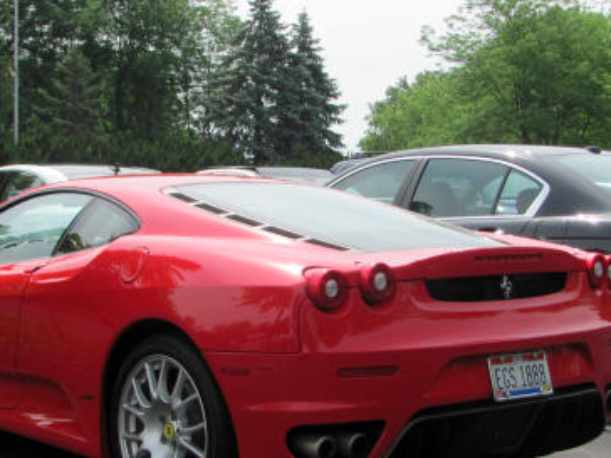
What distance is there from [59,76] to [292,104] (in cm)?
1385

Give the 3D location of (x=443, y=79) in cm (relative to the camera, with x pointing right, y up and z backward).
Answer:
(707, 765, -5743)

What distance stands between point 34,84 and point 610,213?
207 ft

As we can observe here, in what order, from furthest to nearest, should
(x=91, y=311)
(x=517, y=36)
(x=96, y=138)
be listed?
(x=96, y=138) > (x=517, y=36) > (x=91, y=311)

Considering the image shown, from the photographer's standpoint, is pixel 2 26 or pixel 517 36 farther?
pixel 2 26

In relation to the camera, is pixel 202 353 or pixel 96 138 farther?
pixel 96 138

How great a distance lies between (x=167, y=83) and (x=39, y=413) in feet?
217

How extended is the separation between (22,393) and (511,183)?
3.52m

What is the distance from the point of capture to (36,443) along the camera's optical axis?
5625mm

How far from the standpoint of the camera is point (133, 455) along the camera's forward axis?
4329 millimetres

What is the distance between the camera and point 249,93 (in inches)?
2557

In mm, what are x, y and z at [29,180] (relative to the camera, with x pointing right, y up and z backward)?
(-2796, 494, -11109)

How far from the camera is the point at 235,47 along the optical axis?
65.4 metres

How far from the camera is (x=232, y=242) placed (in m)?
4.24

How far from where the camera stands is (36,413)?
4811mm

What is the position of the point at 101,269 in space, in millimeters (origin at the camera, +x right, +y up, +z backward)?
(-839, -165, -4521)

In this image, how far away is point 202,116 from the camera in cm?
7095

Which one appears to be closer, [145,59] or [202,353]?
[202,353]

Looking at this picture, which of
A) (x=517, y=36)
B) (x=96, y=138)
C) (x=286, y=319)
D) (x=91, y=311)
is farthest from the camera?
(x=96, y=138)

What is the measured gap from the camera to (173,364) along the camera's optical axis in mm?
4158

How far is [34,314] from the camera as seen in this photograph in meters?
4.82

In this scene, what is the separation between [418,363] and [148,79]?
220 ft

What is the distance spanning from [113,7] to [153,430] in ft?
212
